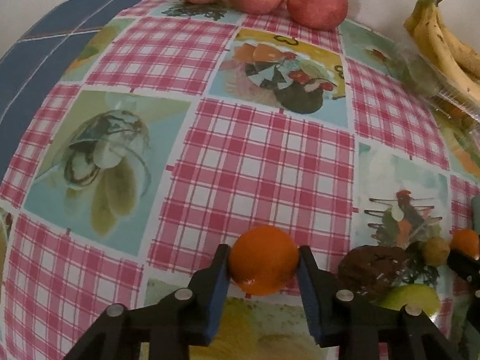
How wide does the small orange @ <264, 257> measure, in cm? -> roughly 3.2 cm
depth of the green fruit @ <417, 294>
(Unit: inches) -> It's roughly 4.1 in from the lens.
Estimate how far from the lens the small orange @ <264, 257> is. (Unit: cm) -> It's 9.5 cm away.
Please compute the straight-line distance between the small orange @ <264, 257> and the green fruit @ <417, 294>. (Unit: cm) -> My estimate is 9.8 cm.
